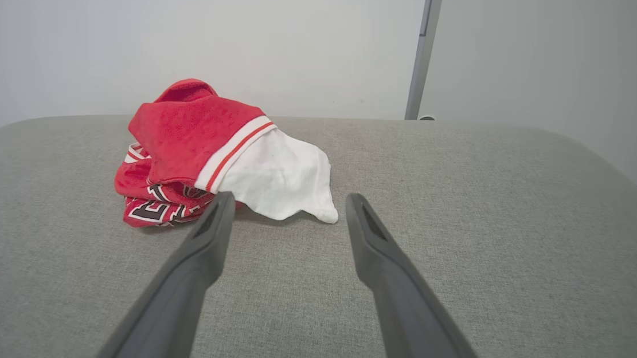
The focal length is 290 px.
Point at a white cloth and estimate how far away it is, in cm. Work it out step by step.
Position in the image: (278, 175)
Edge pixels: (238, 157), (331, 200)
Size in the image = √((331 - 238)² + (200 - 157)²) = 102 px
True size ≈ 9.9 cm
Depth = focal length × true size / size in the image = 290 × 9.9 / 102 = 28.1 cm
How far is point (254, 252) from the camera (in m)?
0.242
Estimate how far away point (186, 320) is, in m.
0.068
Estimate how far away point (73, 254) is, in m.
0.254
